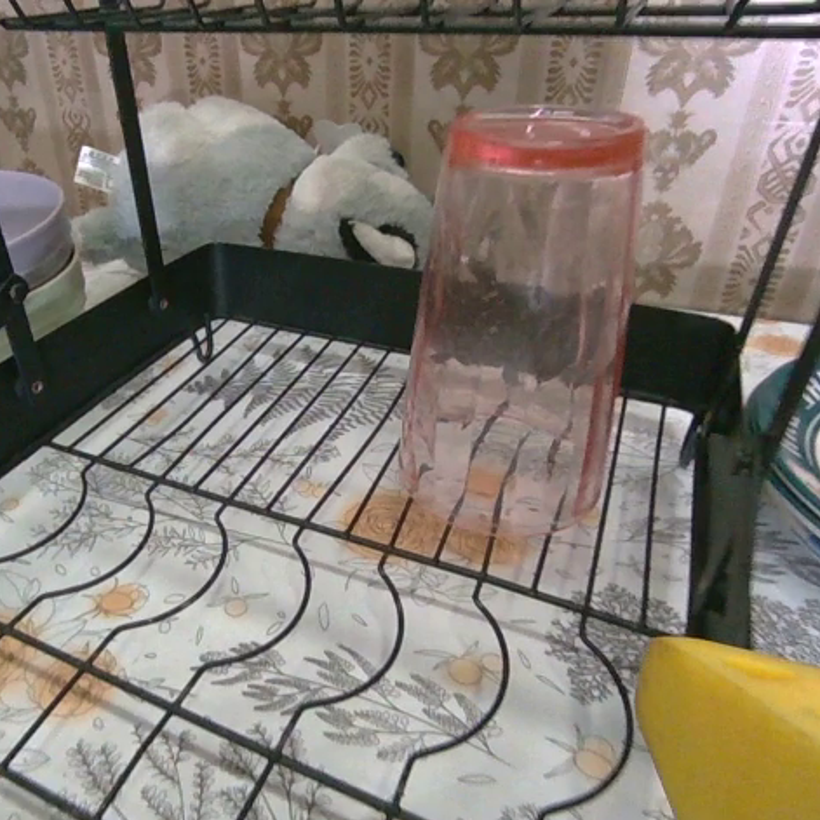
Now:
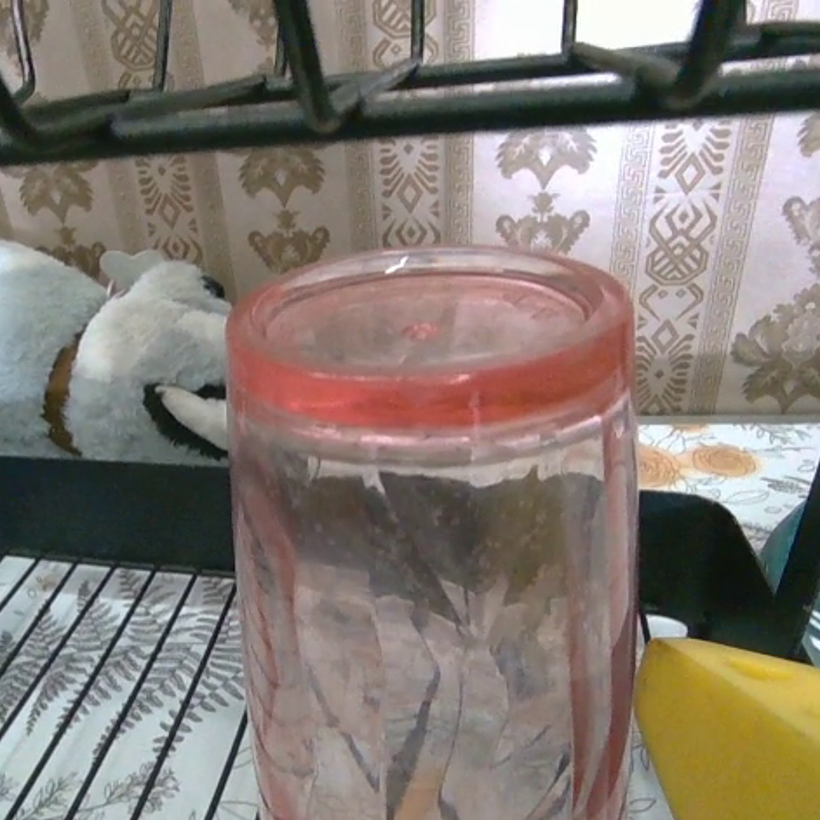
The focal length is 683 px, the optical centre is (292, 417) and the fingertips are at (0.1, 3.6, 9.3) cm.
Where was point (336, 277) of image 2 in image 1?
[505, 117]
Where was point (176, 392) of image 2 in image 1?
[363, 226]
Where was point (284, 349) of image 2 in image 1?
[479, 132]
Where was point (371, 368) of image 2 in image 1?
[516, 142]
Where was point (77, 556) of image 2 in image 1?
[279, 324]
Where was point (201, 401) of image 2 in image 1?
[380, 234]
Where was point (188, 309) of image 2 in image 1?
[378, 169]
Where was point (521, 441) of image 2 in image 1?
[576, 178]
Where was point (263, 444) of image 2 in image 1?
[459, 180]
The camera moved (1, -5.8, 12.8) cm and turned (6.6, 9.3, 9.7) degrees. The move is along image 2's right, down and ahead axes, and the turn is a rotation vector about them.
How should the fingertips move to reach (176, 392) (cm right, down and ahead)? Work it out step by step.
Same point in image 1: (363, 226)
Lens distortion: small
Without the rotation = (363, 226) rotated by (-6.6, -9.3, -9.7) degrees = (226, 309)
Shift in y = 309 - 392 = -83 px
Pixels from centre = 309 - 417 = -108 px
Depth = (focal length * move down - pixels from centre * move ahead) / shift = (683 * (-5.8) - (-108) * 12.8) / (-83) = (-3961.4 - (-1382.4)) / (-83) = -2579 / (-83) = 31.1 cm
Right of the camera = (x - centre x) * depth / focal length = (176 - 292) * 31.1 / 683 = -5.3 cm
Down from the camera = (y - centre y) * depth / focal length = (392 - 417) * 31.1 / 683 = -1.1 cm
Offset = (right, down, depth) - fingertips = (-5.3, -1.1, 31.1) - (0.1, 3.6, 9.3) = (-5.4, -4.7, 21.8) cm
Between the fingers? no
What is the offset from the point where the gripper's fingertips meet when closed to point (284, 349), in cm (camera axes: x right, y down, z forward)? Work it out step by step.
Same point in image 1: (479, 132)
Lens distortion: small
Without the rotation = (479, 132) rotated by (-6.6, -9.3, -9.7) degrees = (319, 210)
Shift in y = 210 - 349 = -139 px
Pixels from centre = 210 - 417 = -207 px
Depth = (focal length * move down - pixels from centre * move ahead) / shift = (683 * (-5.8) - (-207) * 12.8) / (-139) = (-3961.4 - (-2649.6)) / (-139) = -1311.8 / (-139) = 9.4 cm
Right of the camera = (x - centre x) * depth / focal length = (284 - 292) * 9.4 / 683 = -0.1 cm
Down from the camera = (y - centre y) * depth / focal length = (349 - 417) * 9.4 / 683 = -0.9 cm
Offset = (right, down, depth) - fingertips = (-0.1, -0.9, 9.4) - (0.1, 3.6, 9.3) = (-0.2, -4.5, 0.1) cm
Between the fingers? no
